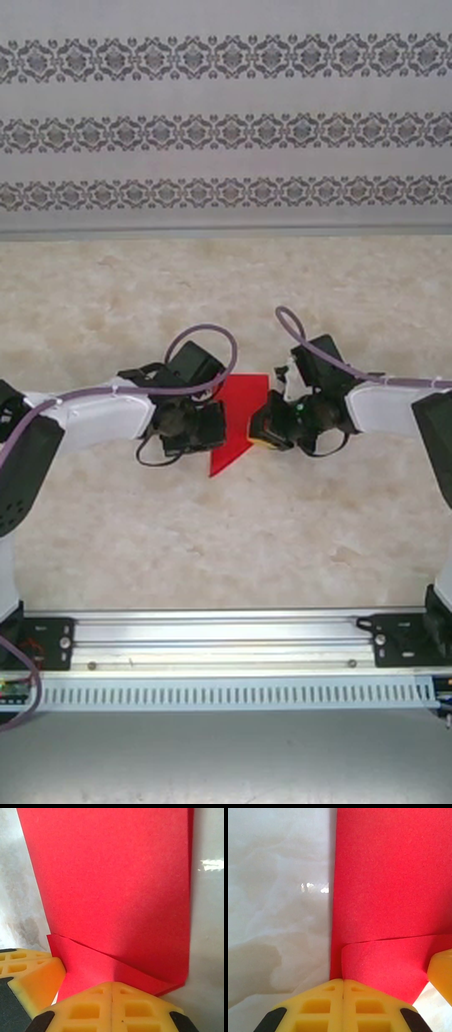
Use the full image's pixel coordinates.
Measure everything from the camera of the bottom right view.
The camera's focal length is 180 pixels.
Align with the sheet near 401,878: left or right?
right

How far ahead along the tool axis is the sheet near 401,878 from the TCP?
approximately 0.9 in

